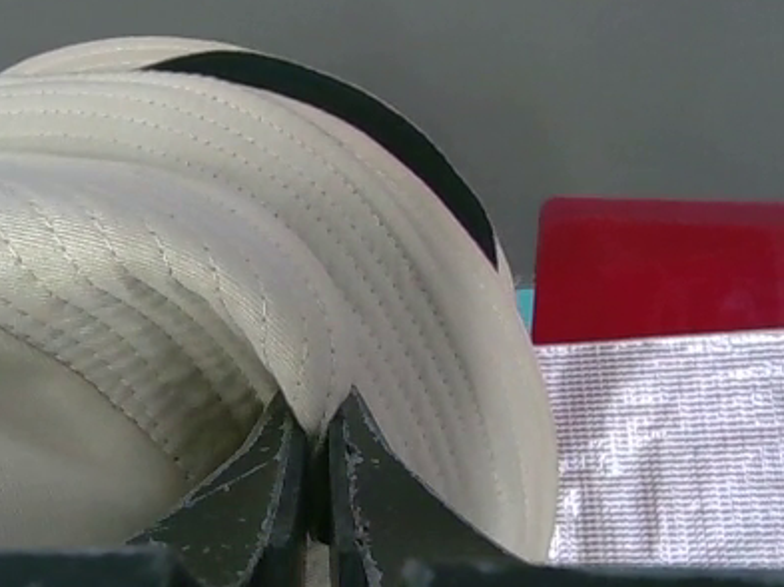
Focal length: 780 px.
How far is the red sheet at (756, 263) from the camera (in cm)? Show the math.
Physical size ≈ 5.4 cm
Opposite edges: (756, 202), (756, 328)
Apparent size = 328 - 202 = 126 px
Distance = focal length · physical size / apparent size = 780 · 5.4 / 126 = 33.4 cm
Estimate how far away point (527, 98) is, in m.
0.36
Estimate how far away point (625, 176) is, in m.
0.34
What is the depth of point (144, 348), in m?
0.14
